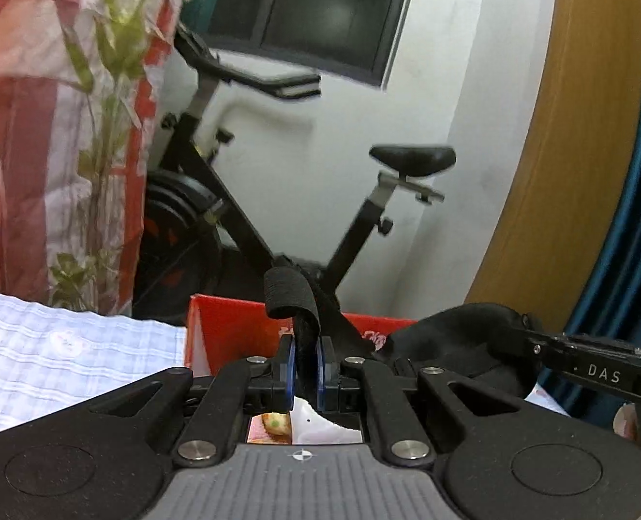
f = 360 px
Is it the case that point x=352, y=247 is closer to the camera than point x=408, y=251? (yes/no) yes
From point x=243, y=11, how far is point x=306, y=66 (metres)? Round it. I'd say 0.37m.
Q: distance between point x=528, y=469 and point x=352, y=247 (metres)? Round it. I get 0.99m.
Please identify which of point x=306, y=66 and point x=528, y=469 is nearest the camera. Point x=528, y=469 is closer.
Estimate the distance from the camera to point x=243, y=11. (Unit: metres) Round it. Around 1.14m.
In terms of depth, which comes first from the camera: point x=425, y=155 or point x=423, y=107? Closer: point x=425, y=155
Distance, point x=425, y=155 to point x=408, y=251 (metres)? Round it. 0.53m
